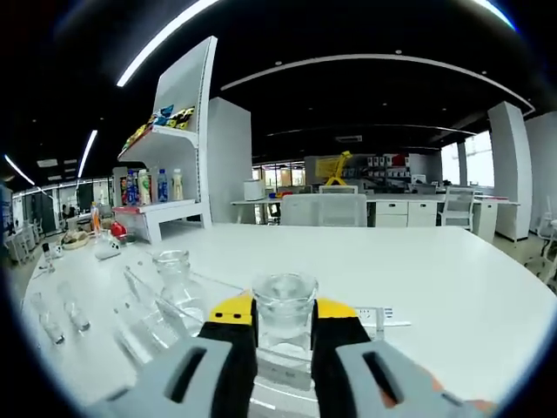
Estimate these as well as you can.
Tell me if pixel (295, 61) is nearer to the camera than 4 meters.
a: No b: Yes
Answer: b
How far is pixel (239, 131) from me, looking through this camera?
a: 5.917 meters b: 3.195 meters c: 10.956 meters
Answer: b
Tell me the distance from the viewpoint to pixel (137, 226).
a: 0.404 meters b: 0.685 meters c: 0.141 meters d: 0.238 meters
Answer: b
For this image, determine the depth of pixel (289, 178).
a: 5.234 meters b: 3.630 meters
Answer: a
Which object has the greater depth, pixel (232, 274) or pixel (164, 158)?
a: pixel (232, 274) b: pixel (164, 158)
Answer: b
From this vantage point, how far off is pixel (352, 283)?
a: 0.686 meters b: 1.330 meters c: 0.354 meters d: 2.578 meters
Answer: c
